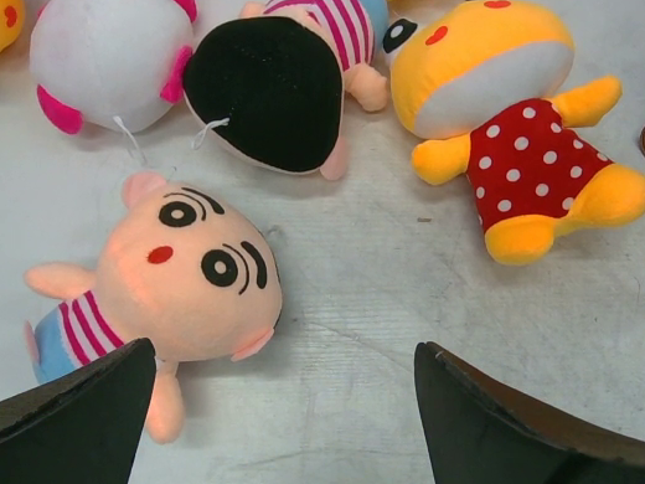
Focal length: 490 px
The lateral correction needed for the white-faced stuffed toy is to the left.
The forward offset of the white-faced stuffed toy from the gripper's fingertips along the gripper's pointing direction is 25 cm.
